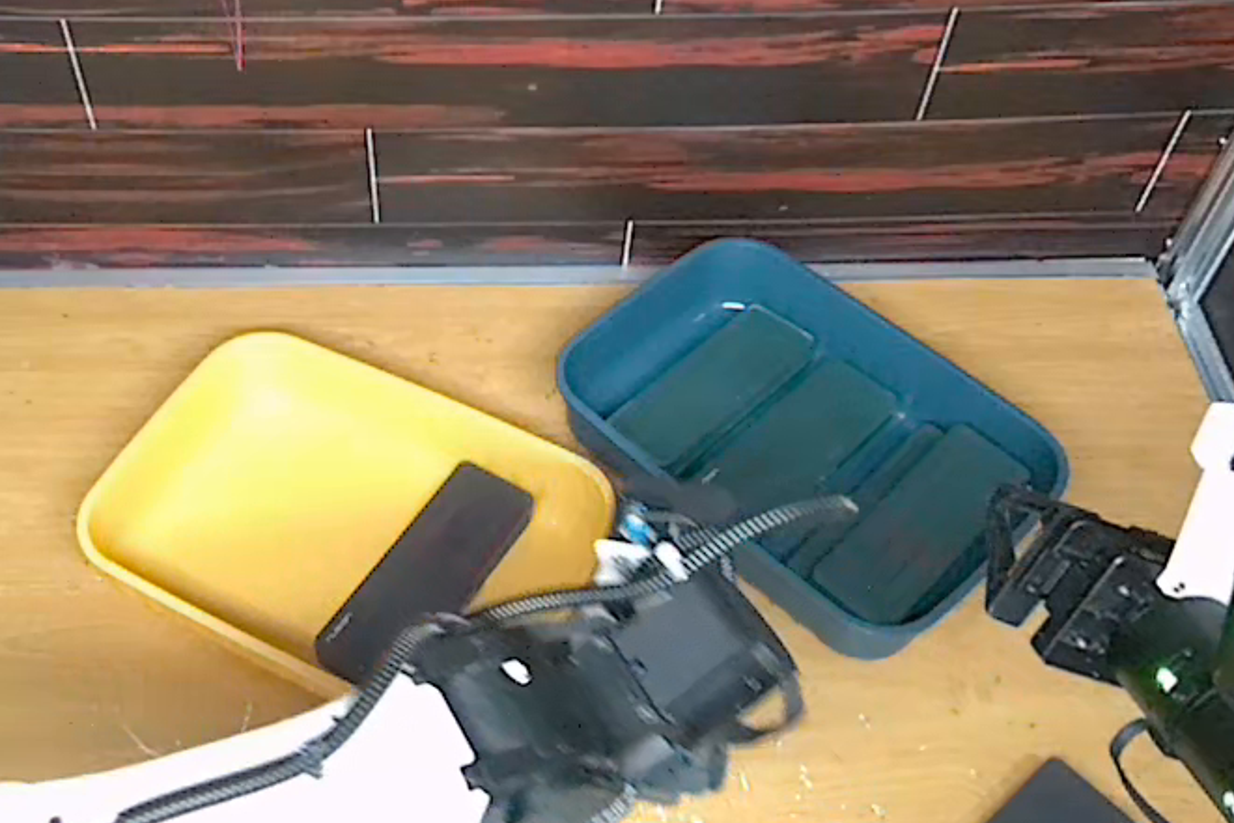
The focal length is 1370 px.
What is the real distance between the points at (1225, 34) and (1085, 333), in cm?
26.3
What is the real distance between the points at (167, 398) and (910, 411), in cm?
59.1
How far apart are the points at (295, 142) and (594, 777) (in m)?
0.73
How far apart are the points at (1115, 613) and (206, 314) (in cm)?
80.8
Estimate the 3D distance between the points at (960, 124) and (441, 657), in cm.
79.4
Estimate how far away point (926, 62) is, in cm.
107.9
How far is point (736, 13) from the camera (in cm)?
103.2
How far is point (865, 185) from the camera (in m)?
1.17
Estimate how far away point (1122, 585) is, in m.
0.60
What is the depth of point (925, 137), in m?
1.13
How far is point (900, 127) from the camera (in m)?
1.12
